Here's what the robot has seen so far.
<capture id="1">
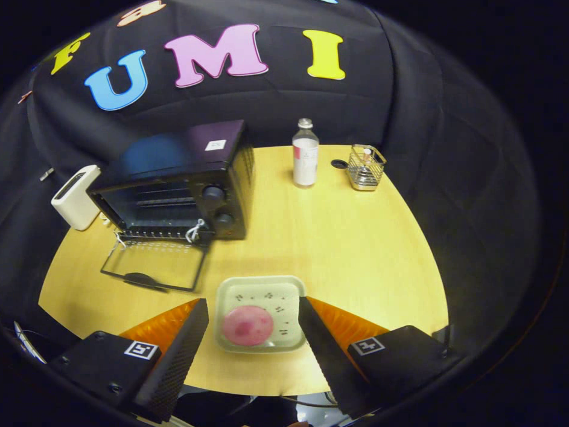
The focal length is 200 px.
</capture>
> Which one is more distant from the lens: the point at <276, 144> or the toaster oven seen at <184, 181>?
the point at <276, 144>
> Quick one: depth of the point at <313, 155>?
44.0 cm
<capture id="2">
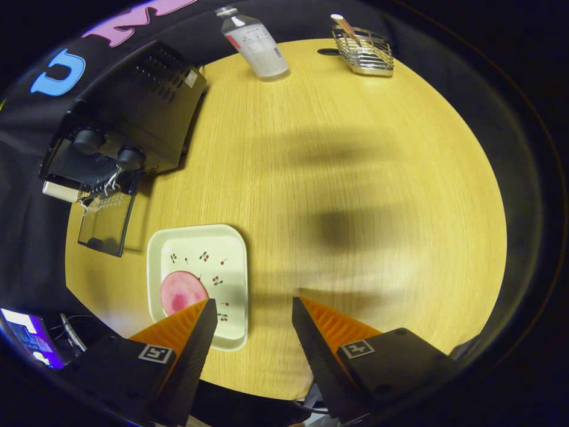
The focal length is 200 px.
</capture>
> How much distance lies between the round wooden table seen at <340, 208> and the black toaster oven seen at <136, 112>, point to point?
25.5 cm
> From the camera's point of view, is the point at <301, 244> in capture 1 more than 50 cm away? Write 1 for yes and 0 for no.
0
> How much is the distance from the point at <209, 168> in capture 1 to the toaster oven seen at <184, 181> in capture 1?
4.7 cm
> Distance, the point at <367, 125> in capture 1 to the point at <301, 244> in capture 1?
75.1 cm
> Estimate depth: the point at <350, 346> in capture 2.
6.7 cm
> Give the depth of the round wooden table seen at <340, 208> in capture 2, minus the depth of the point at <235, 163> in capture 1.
-11.8 cm
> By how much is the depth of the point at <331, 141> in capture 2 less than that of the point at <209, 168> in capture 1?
6.5 cm
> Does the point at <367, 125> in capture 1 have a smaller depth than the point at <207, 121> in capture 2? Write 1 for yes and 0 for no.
0
